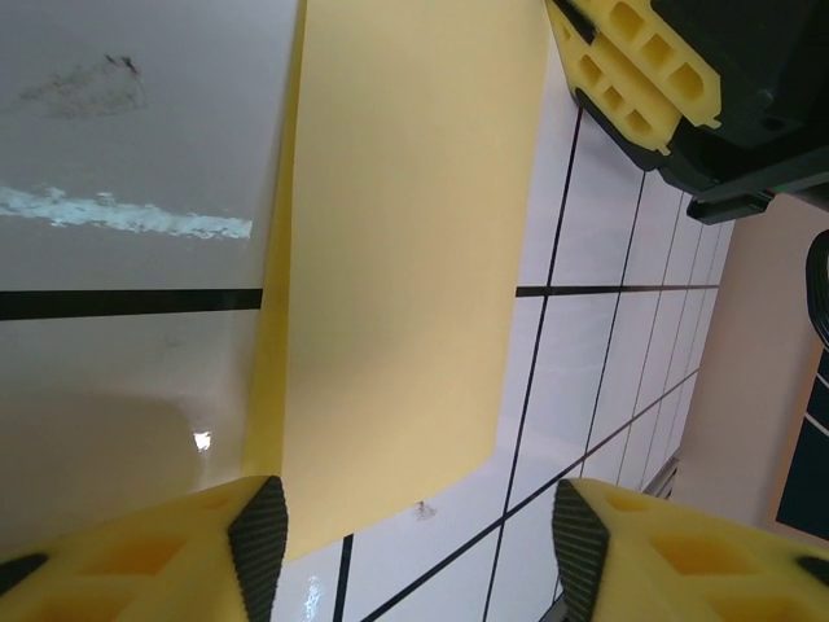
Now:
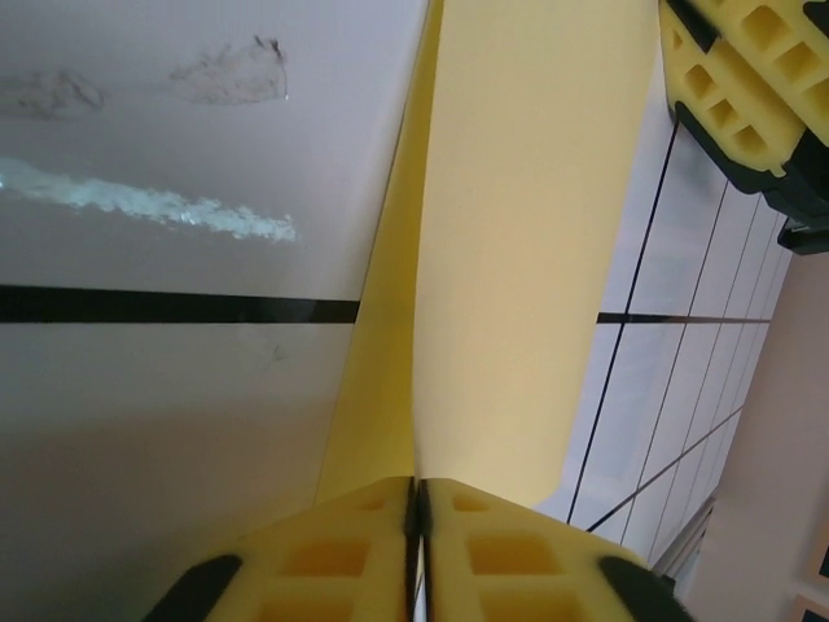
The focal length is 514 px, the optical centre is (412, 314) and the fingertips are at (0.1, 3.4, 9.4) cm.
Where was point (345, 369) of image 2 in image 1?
[252, 352]
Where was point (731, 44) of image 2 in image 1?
[605, 36]
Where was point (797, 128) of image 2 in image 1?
[674, 110]
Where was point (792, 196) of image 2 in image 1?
[678, 172]
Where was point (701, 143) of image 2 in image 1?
[602, 125]
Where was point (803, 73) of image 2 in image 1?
[665, 61]
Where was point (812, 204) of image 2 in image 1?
[696, 179]
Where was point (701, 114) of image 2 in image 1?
[597, 99]
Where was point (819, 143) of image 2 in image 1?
[690, 123]
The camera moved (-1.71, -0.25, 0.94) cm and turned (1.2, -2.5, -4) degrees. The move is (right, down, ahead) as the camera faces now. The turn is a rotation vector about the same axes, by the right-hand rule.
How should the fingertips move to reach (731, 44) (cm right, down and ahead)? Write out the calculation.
Same point in image 1: (605, 36)
Lens distortion: small
With the camera's turn undone = (605, 36) rotated by (-1.2, 2.5, 4) degrees = (648, 60)
Parallax in x = 648 − 731 = -83 px
Pixels from centre = 648 − 412 = 236 px
Depth = (focal length × move right − pixels from centre × move ahead) / parallax = (514 × (-1.71) − 236 × 0.94) / (-83) = (-878.94 − 221.84) / (-83) = -1100.78 / (-83) = 13.3 cm
Right of the camera ≈ 8.4 cm
Down from the camera ≈ -7.1 cm
From the fingertips = (right, down, depth) − fingertips = (8.4, -7.1, 13.3) − (0.1, 3.4, 9.4) = (8.3, -10.5, 3.9) cm
Between the fingers? no
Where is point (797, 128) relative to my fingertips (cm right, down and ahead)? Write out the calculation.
Same point in image 1: (674, 110)
Lens distortion: small
With the camera's turn undone = (674, 110) rotated by (-1.2, 2.5, 4) degrees = (714, 137)
Parallax in x = 714 − 797 = -83 px
Pixels from centre = 714 − 412 = 302 px
Depth = (focal length × move right − pixels from centre × move ahead) / parallax = (514 × (-1.71) − 302 × 0.94) / (-83) = (-878.94 − 283.88) / (-83) = -1162.82 / (-83) = 14.0 cm
Right of the camera = (x − centre x) × depth / focal length = (797 − 412) × 14.0 / 514 = 10.5 cm
Down from the camera = (y − centre y) × depth / focal length = (128 − 314) × 14.0 / 514 = -5.1 cm
From the fingertips = (right, down, depth) − fingertips = (10.5, -5.1, 14.0) − (0.1, 3.4, 9.4) = (10.4, -8.5, 4.6) cm
Between the fingers? no
